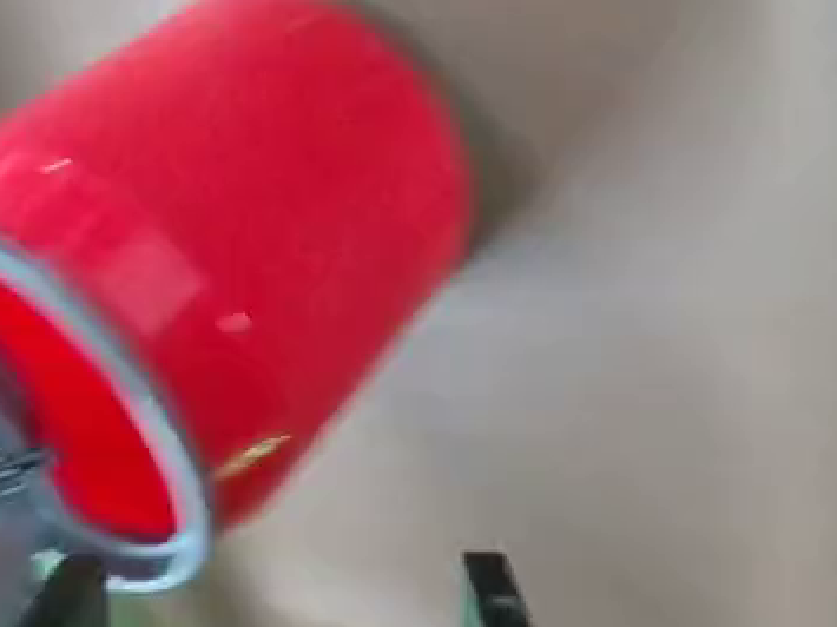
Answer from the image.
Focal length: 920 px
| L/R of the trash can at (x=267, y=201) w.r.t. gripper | left |
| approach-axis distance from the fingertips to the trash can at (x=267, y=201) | 15.5 centimetres |
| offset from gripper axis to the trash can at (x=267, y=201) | 1.6 centimetres left, 5.8 centimetres up |
